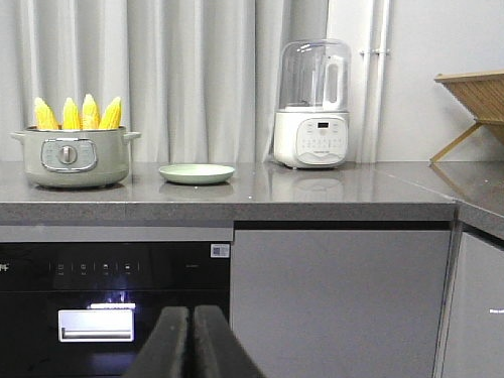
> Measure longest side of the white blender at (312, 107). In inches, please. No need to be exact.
14
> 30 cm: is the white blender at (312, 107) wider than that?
No.
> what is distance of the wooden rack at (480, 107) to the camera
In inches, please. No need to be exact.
57
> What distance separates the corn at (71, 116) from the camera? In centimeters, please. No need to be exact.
124
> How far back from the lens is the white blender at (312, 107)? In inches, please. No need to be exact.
55
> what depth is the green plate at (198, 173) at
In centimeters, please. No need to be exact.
125
